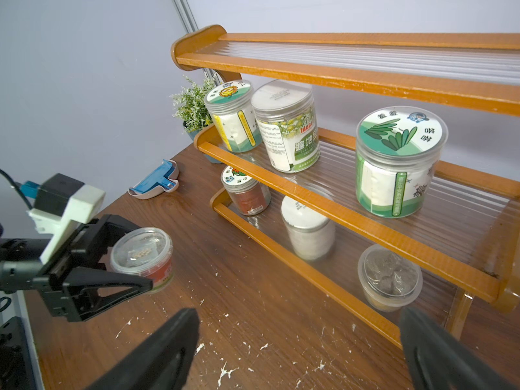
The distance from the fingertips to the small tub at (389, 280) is 24.2 cm.
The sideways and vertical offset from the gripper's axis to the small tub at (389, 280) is 13.1 cm to the right and 13.5 cm down.
